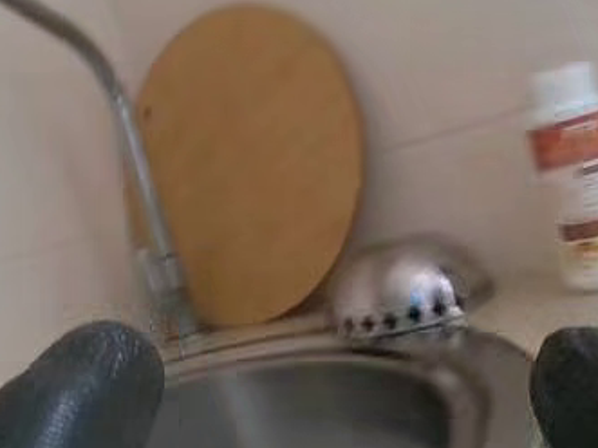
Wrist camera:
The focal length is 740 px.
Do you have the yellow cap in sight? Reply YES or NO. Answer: NO.
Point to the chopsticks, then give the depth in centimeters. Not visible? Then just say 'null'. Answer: null
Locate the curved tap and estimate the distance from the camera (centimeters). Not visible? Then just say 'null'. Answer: [31, 11], 58.2 cm
